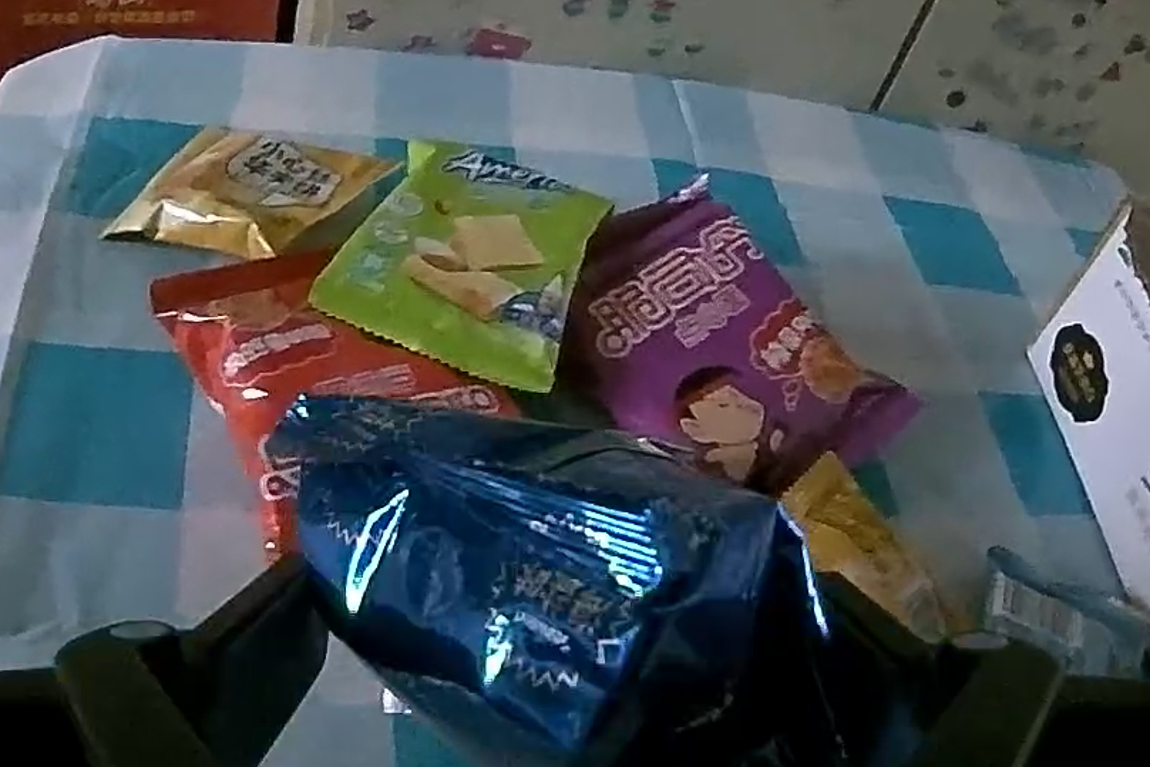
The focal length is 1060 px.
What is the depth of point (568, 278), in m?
0.307
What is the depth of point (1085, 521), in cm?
34.5
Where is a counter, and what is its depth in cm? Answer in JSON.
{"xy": [69, 414], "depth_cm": 27.8}
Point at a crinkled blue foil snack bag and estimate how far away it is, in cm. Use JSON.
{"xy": [558, 615], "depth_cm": 11.1}
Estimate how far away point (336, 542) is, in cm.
12.3
